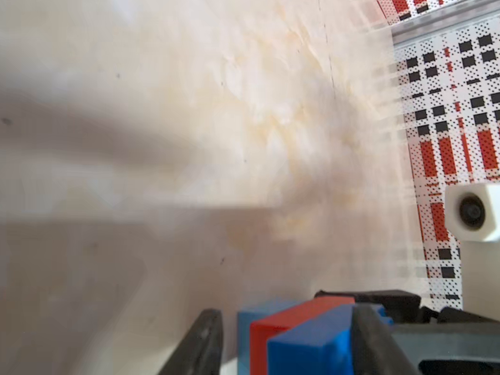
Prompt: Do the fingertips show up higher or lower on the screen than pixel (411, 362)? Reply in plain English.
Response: In the image, the fingertips appear higher than pixel (411, 362).

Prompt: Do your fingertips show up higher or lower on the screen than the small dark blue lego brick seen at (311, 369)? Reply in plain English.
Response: In the photo, the fingertips appear higher than the small dark blue lego brick seen at (311, 369).

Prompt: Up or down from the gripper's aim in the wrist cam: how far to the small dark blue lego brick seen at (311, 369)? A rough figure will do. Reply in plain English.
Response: Nudge it 11 mm down.

